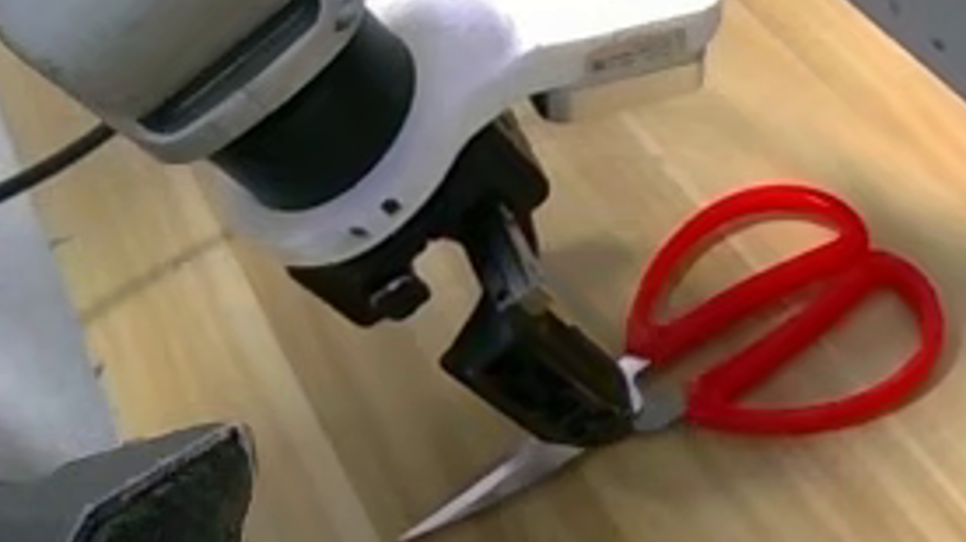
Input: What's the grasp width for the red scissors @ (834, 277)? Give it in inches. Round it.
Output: That'd be about 4 inches.
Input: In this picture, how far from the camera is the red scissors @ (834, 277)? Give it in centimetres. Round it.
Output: 42 centimetres from the camera.
